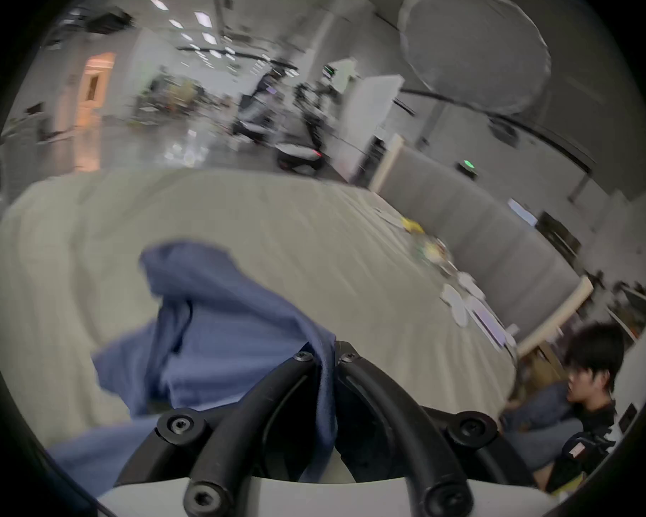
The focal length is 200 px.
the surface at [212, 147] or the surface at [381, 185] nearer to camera the surface at [381, 185]
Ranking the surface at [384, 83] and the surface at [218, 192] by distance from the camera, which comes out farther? the surface at [384, 83]
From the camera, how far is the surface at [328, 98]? around 6.3 feet
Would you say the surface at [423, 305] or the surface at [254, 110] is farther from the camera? the surface at [254, 110]
